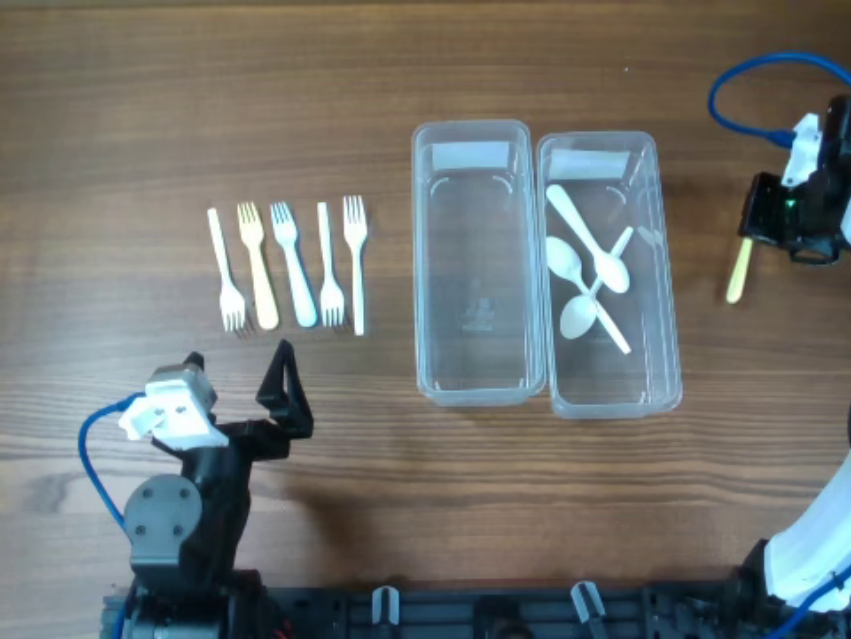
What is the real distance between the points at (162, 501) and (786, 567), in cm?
49.3
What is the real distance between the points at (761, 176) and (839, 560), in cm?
40.7
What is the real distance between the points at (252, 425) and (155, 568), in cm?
14.3
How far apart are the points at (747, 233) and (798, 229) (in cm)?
5.9
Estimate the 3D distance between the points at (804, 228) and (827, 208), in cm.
9.7
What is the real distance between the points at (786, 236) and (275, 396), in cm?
54.4
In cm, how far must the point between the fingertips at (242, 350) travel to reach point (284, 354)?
5.5
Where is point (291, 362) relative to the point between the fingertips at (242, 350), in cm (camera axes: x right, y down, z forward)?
5.1, 1.0, -2.1
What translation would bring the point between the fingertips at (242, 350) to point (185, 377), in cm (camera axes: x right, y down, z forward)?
-5.0, 2.4, -0.8
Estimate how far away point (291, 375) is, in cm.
73.4
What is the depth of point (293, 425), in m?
0.705
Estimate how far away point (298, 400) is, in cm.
72.9
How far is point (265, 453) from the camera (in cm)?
71.2
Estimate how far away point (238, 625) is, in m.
0.629
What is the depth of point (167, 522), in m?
0.579
